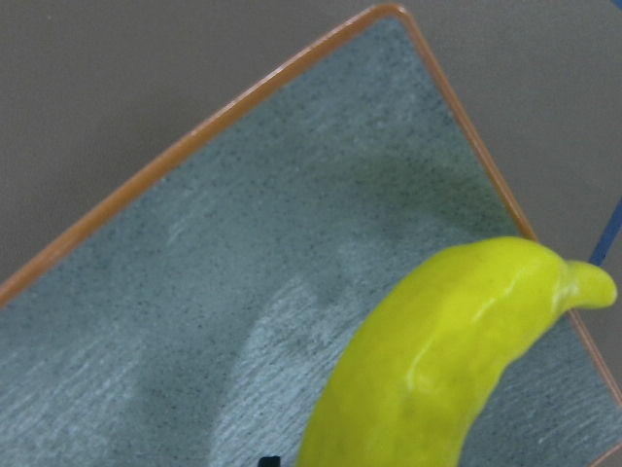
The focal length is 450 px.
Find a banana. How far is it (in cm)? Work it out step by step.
Pixel: (420, 369)
Edge pixels: (382, 303), (485, 402)
Size in the image = √((485 − 382)² + (402 − 303)²) = 143 px
Actual size ≈ 4.8 cm
Depth = focal length × actual size ÷ size in the image = 450 × 4.8 ÷ 143 = 15.1 cm
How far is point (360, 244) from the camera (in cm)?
16.0
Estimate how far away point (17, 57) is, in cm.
15.2
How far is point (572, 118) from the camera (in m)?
0.226
